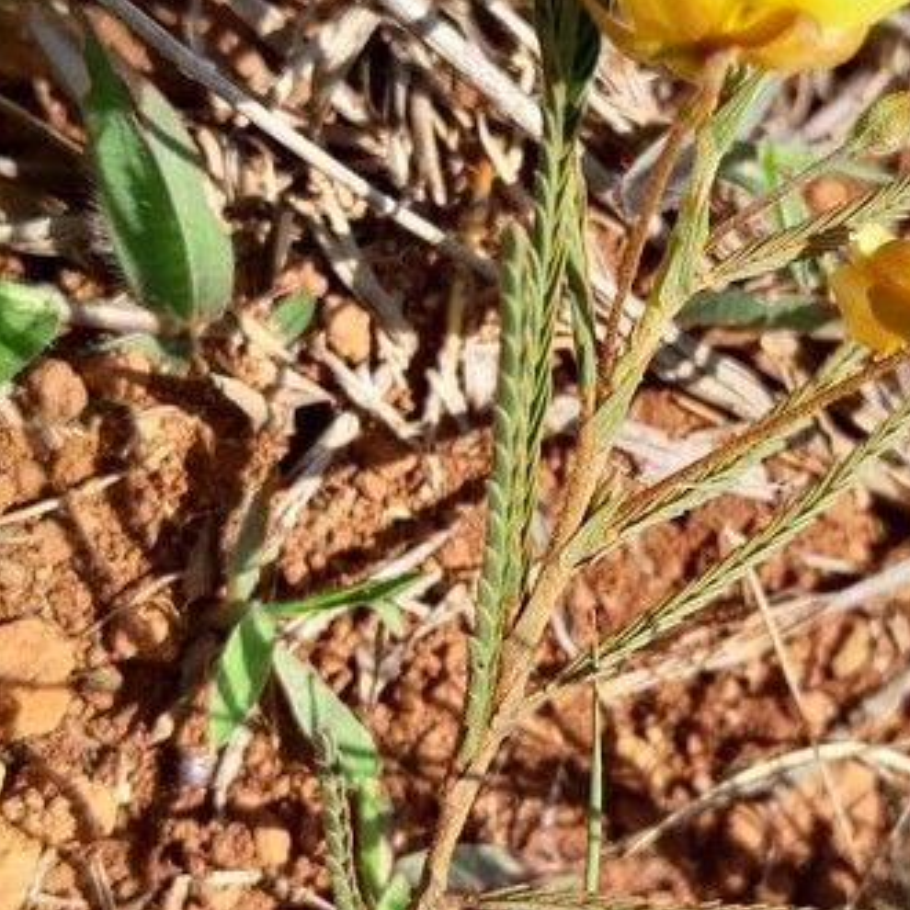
> Give the true size of the narrow green leaf seen at (500,486) along its longest axis.
A: 4 cm B: 7 cm
A
